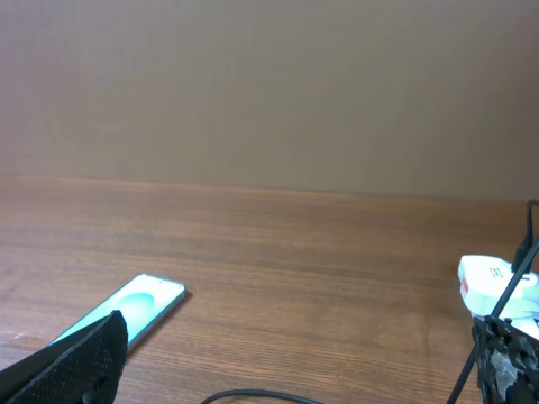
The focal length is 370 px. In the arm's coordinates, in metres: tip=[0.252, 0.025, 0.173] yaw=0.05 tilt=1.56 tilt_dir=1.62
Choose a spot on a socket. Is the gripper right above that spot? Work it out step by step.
Socket: at (501, 284)
Where the gripper would land: below the image
Error right in the image ≈ 0.175 m
Error up in the image ≈ 0.189 m
Image right, in the arm's axes = (cos(yaw), sin(yaw)) = (cos(0.05), sin(0.05)) = (0.999, 0.050)
Image up, in the arm's axes = (-sin(yaw), cos(yaw)) = (-0.050, 0.999)
Move = error right × image right + error up × image up = 0.175 × (0.999, 0.050) + 0.189 × (-0.050, 0.999) = (0.165, 0.198) m
New position = tip + move = (0.252, 0.025) + (0.165, 0.198) = (0.417, 0.223) m
Length of the move = √(0.165² + 0.198²) = 0.258 m
Lined up (within 0.02 m)? 0.258 ≥ 0.02, so no
